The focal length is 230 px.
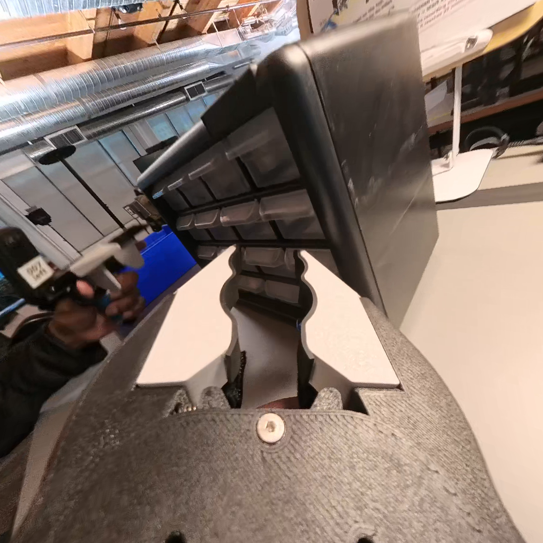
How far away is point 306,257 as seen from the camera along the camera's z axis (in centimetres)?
12.3

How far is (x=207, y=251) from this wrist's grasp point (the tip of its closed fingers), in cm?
17.6

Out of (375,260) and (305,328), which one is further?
(375,260)

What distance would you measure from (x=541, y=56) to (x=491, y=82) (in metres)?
0.185

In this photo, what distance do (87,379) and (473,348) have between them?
53.6 cm

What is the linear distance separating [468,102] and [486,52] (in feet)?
4.367

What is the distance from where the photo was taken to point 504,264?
211mm

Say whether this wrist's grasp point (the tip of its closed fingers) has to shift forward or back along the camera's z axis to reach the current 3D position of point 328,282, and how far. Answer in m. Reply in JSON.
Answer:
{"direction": "back", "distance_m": 0.049}

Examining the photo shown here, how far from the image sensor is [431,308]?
209 millimetres

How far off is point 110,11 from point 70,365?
5426 mm

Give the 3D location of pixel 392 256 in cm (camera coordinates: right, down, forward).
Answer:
(9.1, -1.2, 17.2)

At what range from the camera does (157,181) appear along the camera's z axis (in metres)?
0.256

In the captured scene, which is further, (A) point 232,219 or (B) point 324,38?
(A) point 232,219

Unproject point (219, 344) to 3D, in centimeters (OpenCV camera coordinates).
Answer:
(-1.7, 2.4, 7.3)

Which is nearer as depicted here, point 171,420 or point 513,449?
point 171,420

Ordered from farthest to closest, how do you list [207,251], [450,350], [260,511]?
[207,251], [450,350], [260,511]

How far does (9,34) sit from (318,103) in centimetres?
517.1

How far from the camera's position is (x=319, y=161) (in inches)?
4.40

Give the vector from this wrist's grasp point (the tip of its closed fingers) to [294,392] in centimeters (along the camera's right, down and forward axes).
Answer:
(2.2, 12.4, 5.3)

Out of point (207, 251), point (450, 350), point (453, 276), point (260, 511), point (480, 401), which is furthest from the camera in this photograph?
point (207, 251)

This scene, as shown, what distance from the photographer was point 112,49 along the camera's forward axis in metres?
4.098

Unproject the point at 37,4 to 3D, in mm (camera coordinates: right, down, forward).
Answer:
(-1856, -2111, 1804)

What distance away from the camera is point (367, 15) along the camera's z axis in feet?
1.149

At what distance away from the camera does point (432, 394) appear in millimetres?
62

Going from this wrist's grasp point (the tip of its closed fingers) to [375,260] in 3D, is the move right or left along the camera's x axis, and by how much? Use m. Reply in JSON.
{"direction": "right", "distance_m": 0.072}

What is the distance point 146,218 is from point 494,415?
14.687ft

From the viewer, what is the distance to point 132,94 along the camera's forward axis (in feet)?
14.732
